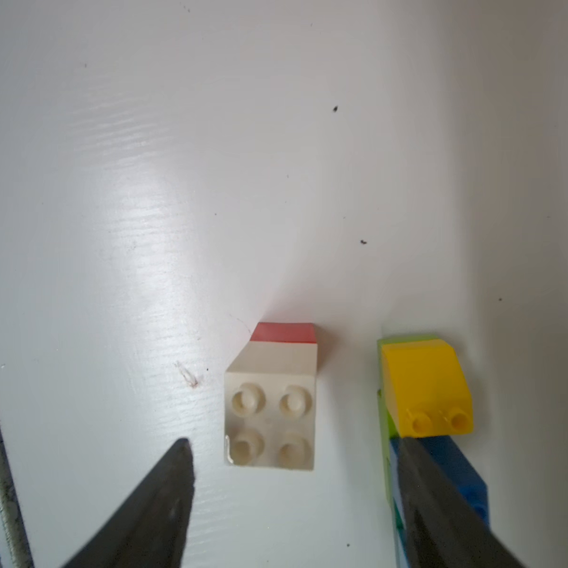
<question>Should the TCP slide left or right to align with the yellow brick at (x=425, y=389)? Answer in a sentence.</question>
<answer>With the gripper as reference, the yellow brick at (x=425, y=389) sits to the right.</answer>
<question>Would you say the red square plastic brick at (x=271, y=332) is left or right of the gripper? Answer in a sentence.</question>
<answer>To line up with the red square plastic brick at (x=271, y=332), the gripper must shift left.</answer>
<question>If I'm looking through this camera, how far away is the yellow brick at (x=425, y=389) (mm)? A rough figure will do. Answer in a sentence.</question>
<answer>The yellow brick at (x=425, y=389) has a depth from the camera of 140 millimeters.</answer>
